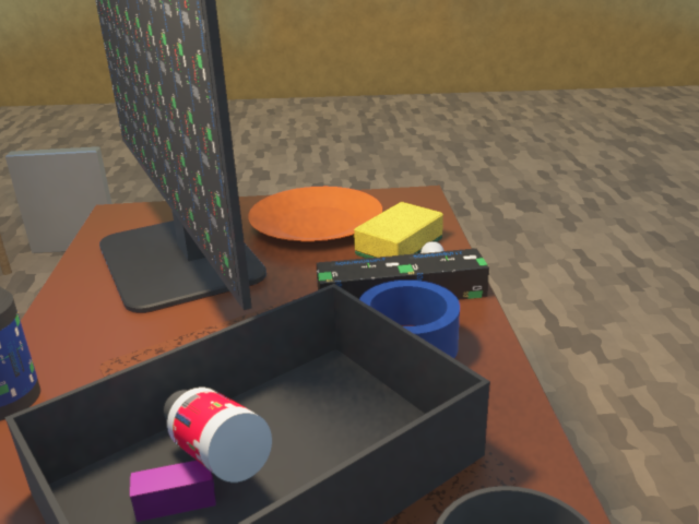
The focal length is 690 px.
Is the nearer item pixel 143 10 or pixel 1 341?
pixel 1 341

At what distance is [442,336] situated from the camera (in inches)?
25.51

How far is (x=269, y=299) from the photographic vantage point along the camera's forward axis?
0.795 metres

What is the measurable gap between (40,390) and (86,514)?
184 millimetres

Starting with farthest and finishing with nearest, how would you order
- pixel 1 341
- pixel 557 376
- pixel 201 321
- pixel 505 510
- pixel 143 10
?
pixel 557 376
pixel 201 321
pixel 143 10
pixel 1 341
pixel 505 510

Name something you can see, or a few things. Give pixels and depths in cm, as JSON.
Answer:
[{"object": "bottle", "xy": [218, 432], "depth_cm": 47.3}, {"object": "block", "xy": [172, 490], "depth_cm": 50.5}, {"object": "plate", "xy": [314, 213], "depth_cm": 99.8}, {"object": "sponge", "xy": [399, 231], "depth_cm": 85.5}]

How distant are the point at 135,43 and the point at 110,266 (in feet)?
0.885

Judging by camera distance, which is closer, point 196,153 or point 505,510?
point 505,510

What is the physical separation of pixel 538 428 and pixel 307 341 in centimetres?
22.7

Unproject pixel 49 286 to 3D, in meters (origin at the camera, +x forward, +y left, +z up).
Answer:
(0.840, 0.362, -0.030)

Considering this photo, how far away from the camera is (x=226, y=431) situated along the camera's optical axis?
1.563ft

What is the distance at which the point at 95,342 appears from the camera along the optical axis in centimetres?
73.0

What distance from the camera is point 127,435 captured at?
57.6cm

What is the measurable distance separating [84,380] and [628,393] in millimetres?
1311

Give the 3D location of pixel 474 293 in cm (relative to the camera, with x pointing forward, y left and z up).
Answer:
(77.5, -14.0, -3.5)

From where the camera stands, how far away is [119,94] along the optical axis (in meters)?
0.986

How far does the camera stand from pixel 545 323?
1872mm

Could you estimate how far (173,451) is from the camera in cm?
57.5
